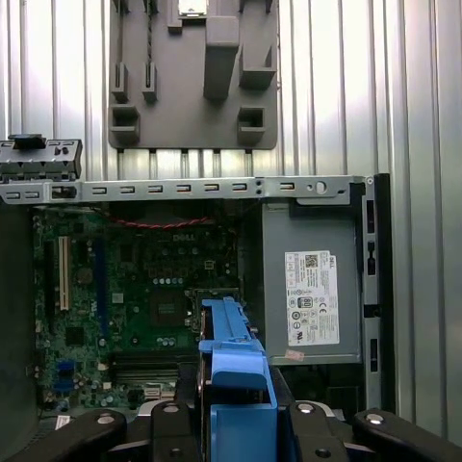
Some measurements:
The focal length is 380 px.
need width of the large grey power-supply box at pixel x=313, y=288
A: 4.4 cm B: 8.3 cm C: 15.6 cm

B

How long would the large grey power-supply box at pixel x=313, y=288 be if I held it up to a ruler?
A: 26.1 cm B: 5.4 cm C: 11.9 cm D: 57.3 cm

C

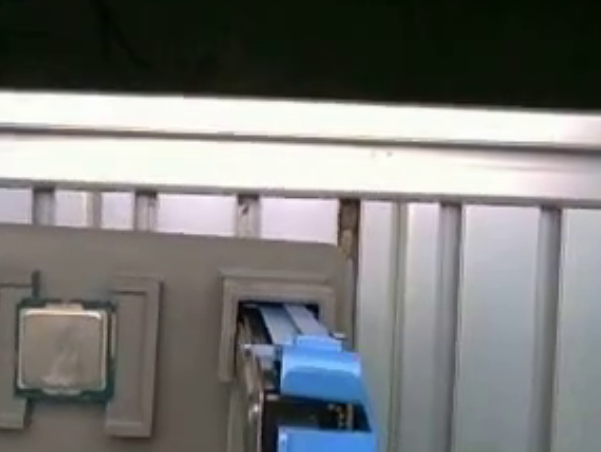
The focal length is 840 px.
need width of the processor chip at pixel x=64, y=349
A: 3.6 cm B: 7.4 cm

A

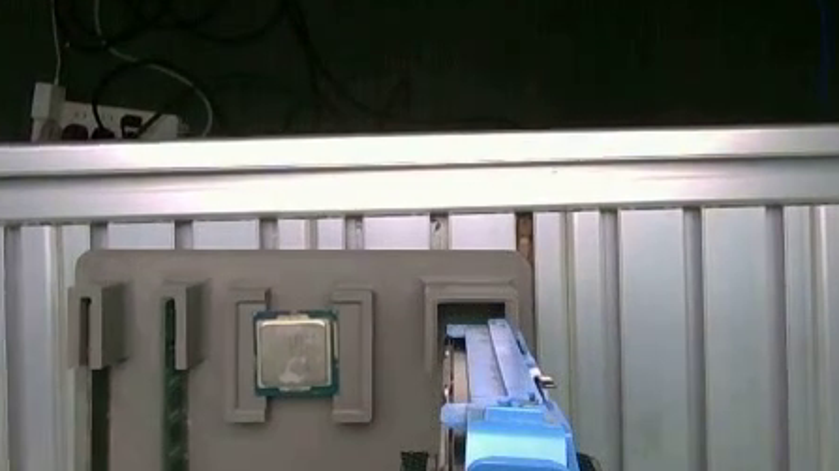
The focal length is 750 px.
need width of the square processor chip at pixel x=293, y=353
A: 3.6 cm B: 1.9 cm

A

